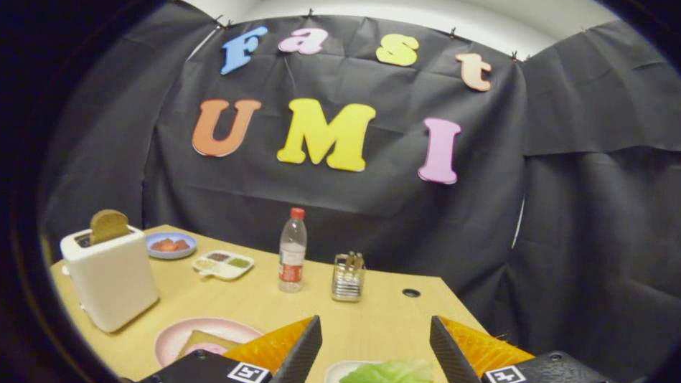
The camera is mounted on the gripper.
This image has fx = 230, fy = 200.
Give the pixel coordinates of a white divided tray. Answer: (x=222, y=264)
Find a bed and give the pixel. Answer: not in the image
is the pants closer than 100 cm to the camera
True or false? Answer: no pants visible
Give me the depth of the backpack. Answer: not found
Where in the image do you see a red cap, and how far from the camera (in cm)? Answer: (x=297, y=214), 53.4 cm
